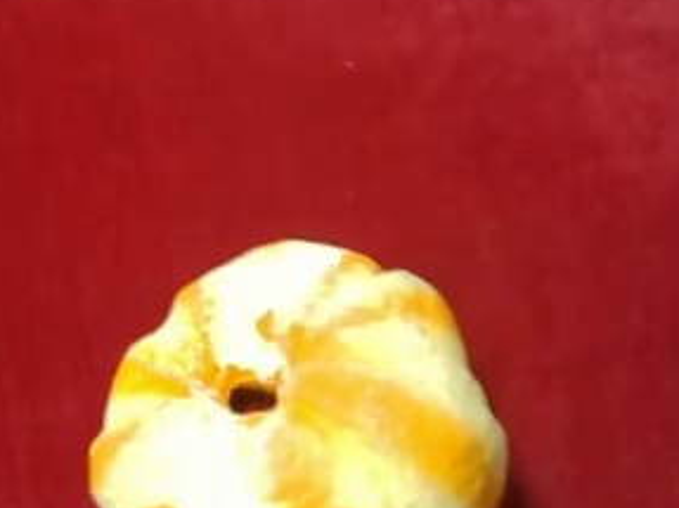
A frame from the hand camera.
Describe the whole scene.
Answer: A rounded, ribbed object with white, yellow and orange patches sits on a plain red surface. It is brightly lit, and its lower part is cut off by the bottom edge of the photo. The rest of the view is mostly empty red.
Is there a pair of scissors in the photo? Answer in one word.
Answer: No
Camera distance of the spot at 299,461 in centimetres? Leave out the unit.
Answer: 34.4
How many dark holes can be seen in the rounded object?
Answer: There is one dark hole in it.
Say the depth of the point at 91,38. (in centimetres) Leave out the unit.
Answer: 46.9
Estimate the camera's range to the point at 346,504. (in centimetres) Leave out the unit.
Answer: 34.2
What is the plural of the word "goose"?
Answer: The plural of "goose" is "geese".
